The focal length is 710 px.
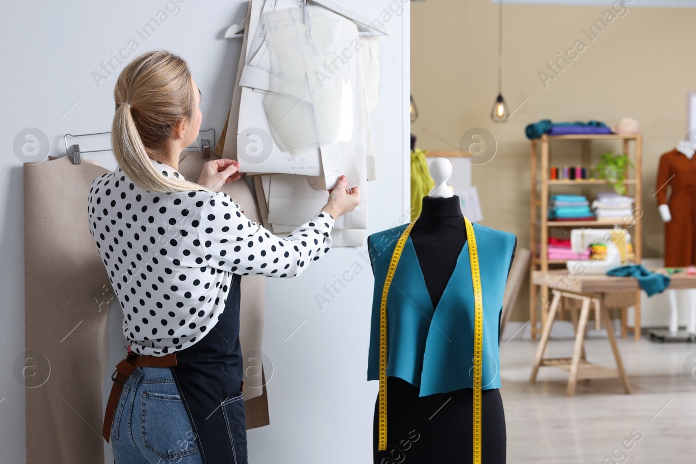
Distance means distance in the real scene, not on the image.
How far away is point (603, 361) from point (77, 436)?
4763 mm

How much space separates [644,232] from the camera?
7107 millimetres

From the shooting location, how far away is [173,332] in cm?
155

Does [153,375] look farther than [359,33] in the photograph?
No

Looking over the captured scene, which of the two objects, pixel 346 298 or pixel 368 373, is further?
pixel 346 298

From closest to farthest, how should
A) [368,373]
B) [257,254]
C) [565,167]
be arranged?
[257,254]
[368,373]
[565,167]

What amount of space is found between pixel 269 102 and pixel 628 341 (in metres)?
5.73

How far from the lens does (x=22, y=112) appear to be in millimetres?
2113

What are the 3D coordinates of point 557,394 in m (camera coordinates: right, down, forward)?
(1.46, 1.13, 4.87)

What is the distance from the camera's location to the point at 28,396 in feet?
6.85

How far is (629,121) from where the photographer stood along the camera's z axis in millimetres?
6701

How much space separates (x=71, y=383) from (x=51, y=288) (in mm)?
286

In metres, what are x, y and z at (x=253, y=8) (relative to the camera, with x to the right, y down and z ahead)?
(-0.28, -0.66, 2.14)

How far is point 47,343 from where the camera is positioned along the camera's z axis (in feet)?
6.86

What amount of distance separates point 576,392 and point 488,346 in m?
3.57

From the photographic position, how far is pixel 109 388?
2.16 metres

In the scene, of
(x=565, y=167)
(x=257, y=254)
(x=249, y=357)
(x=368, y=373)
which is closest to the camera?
(x=257, y=254)

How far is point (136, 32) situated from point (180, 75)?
68 centimetres

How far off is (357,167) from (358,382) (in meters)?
0.70

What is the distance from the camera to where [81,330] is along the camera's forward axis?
210cm

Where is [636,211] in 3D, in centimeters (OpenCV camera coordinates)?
(277, -20, 674)

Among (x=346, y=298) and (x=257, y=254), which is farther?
(x=346, y=298)

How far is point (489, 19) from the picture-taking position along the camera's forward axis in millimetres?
6882
